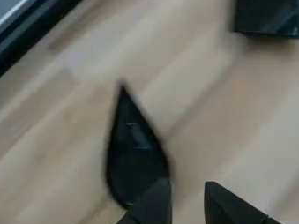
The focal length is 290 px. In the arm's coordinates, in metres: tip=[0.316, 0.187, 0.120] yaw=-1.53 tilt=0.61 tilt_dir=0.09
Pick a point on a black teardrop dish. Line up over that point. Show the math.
Black teardrop dish: at (133, 149)
Going straight down, the gripper lands at: (183, 205)
Offset right in the picture ≈ -0.035 m
Offset up in the picture ≈ 0.039 m
Picture right, in the arm's axes = (cos(yaw), sin(yaw)) = (cos(-1.53), sin(-1.53)) = (0.041, -0.999)
Picture up, in the arm's axes = (-sin(yaw), cos(yaw)) = (0.999, 0.041)
Move = offset right × picture right + offset up × picture up = -0.035 × (0.041, -0.999) + 0.039 × (0.999, 0.041) = (0.038, 0.037) m
New position = tip + move = (0.316, 0.187) + (0.038, 0.037) = (0.354, 0.224) m
Length of the move = √(0.038² + 0.037²) = 0.053 m
Lined up to begin with (within 0.02 m)? 0.053 ≥ 0.02, so no
